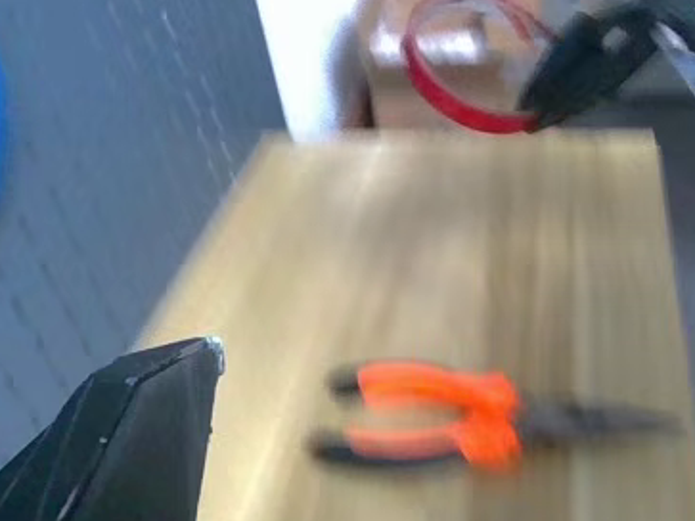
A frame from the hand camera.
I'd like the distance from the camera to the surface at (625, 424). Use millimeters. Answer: ~317 mm.
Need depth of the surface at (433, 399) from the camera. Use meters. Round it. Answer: ~0.35 m.
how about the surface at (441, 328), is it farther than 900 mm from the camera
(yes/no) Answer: No.
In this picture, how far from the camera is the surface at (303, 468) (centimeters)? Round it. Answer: ~34 cm.
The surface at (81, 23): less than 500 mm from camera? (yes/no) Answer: Yes.
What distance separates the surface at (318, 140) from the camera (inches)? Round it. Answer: ~22 in.
